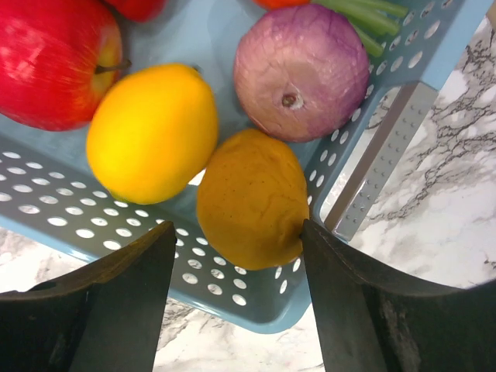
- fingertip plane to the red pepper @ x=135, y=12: 10.5 cm
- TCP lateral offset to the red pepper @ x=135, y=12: 5.8 cm to the left
